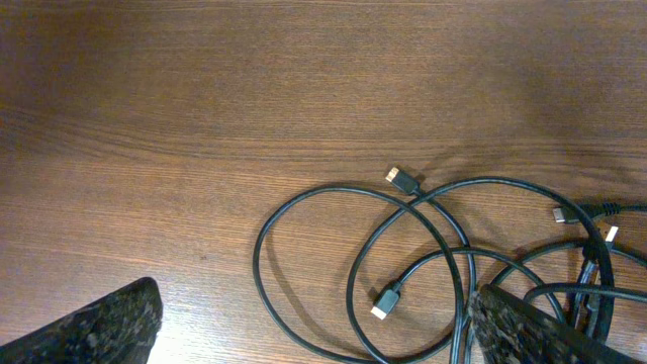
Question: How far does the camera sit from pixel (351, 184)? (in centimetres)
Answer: 30.0

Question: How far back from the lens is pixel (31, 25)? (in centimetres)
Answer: 39.0

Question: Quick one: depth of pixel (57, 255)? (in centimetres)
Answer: 33.7

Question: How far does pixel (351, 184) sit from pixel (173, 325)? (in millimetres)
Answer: 213

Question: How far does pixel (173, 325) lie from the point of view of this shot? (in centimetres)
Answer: 30.7

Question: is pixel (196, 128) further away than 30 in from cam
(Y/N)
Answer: N.

